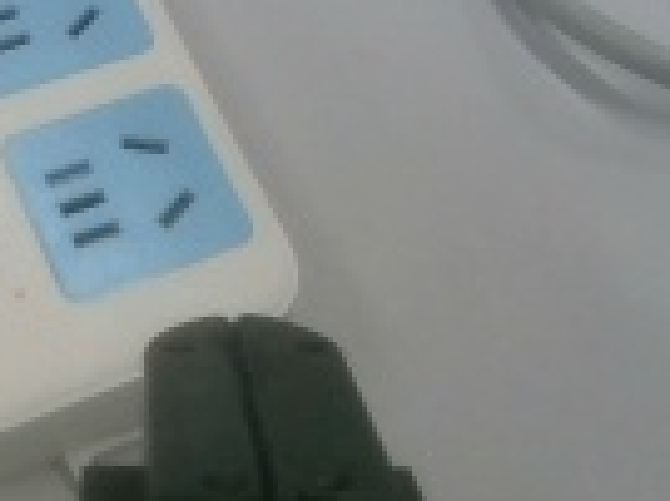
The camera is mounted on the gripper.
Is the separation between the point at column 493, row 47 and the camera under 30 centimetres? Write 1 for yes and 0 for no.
1
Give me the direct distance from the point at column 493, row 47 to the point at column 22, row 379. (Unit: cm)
13.4
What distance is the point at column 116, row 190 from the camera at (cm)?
18.0
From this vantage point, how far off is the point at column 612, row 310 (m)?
0.224
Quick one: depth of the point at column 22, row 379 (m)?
0.163
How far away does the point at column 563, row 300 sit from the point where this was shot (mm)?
223
